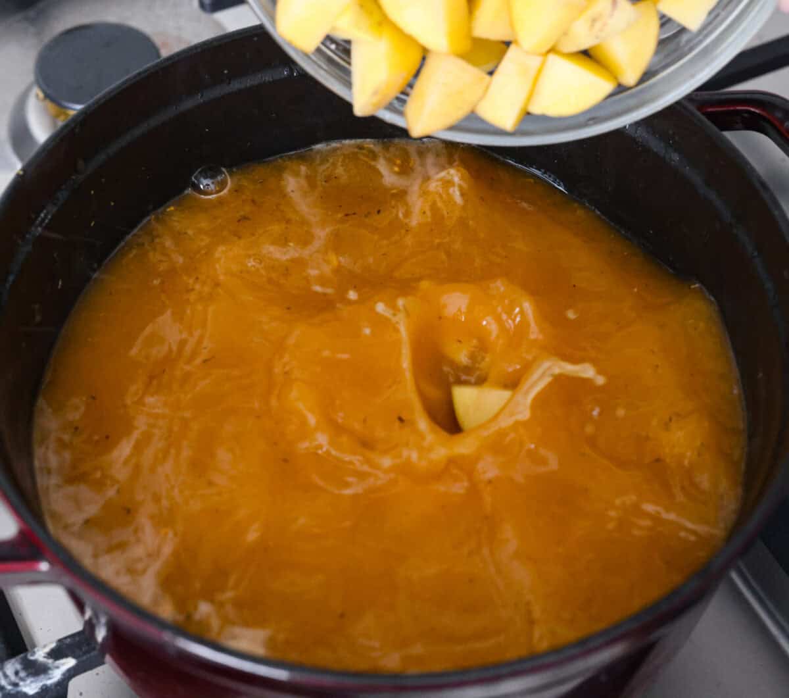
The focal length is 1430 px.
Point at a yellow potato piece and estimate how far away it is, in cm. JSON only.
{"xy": [382, 69], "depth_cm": 45.3}
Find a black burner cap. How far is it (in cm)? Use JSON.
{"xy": [91, 62], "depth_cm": 62.6}
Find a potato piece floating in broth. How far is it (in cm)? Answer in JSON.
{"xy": [477, 403], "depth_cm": 51.2}
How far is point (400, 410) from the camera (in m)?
0.498
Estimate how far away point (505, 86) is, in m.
0.459
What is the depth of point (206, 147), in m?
0.569
